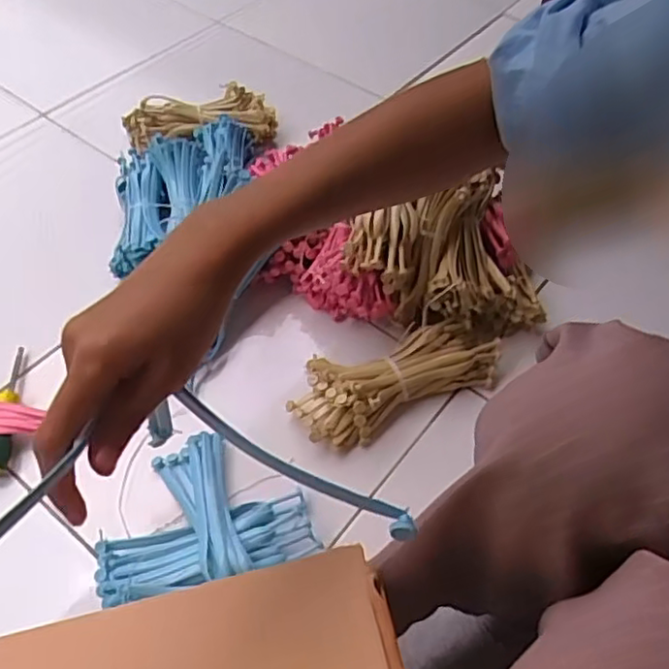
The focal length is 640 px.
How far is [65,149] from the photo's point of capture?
36.84 inches

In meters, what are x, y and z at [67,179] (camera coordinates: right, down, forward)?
(-0.392, -0.227, 0.940)

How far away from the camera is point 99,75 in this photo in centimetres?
157.8

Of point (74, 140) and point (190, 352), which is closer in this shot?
point (190, 352)

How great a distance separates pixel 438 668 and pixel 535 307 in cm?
40.1

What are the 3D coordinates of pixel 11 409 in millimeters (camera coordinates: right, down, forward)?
(-341, 79, 676)

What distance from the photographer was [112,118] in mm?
1094

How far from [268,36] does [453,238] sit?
710mm

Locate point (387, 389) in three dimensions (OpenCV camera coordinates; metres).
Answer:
(0.057, 0.059, 0.686)

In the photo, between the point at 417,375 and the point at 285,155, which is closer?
the point at 417,375

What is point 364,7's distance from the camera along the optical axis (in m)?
1.369

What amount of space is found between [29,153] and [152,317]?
0.784 metres

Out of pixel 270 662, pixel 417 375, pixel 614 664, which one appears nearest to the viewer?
pixel 614 664

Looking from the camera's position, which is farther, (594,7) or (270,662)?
(270,662)

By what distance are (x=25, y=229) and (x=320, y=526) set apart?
0.647m

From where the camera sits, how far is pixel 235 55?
1170mm

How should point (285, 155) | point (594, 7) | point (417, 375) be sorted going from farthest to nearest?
1. point (285, 155)
2. point (417, 375)
3. point (594, 7)

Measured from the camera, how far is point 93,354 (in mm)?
268

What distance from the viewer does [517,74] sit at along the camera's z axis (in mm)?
328

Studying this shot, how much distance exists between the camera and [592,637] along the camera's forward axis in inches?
9.03

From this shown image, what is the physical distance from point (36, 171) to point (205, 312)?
0.769 metres

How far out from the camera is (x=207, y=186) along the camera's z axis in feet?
2.568

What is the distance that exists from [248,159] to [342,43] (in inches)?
23.32
